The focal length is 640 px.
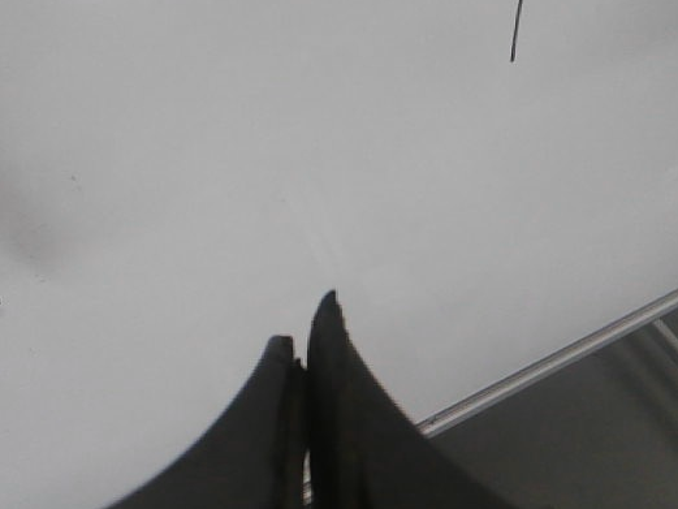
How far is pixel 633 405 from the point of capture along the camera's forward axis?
1.262 meters

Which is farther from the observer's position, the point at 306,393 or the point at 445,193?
the point at 445,193

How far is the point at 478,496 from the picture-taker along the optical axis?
71 mm

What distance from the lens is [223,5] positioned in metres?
0.324

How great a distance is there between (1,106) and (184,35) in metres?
0.094

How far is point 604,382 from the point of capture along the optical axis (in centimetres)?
128.3

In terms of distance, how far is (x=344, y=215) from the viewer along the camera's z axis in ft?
1.307

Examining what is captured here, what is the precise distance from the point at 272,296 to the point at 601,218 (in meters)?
0.258

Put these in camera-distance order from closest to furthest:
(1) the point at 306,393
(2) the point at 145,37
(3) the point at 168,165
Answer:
(1) the point at 306,393
(2) the point at 145,37
(3) the point at 168,165

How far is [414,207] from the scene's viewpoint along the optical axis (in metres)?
0.418

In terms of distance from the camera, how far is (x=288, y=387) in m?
0.104

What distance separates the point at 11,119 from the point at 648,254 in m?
0.462

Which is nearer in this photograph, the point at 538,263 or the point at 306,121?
the point at 306,121

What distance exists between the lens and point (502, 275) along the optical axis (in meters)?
0.468

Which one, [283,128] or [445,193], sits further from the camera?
[445,193]

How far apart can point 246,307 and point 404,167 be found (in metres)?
0.132

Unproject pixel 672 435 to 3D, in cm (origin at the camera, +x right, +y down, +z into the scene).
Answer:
(61.9, 33.6, 123.7)

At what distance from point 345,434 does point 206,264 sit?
0.984 feet

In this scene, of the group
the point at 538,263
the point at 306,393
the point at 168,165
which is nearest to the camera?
the point at 306,393

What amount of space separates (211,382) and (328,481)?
1.068 ft

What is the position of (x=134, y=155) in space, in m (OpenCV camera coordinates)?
(-0.108, -0.052, 0.333)

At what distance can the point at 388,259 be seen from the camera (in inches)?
16.67

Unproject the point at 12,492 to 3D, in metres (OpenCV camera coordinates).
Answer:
(-0.191, 0.139, 0.373)
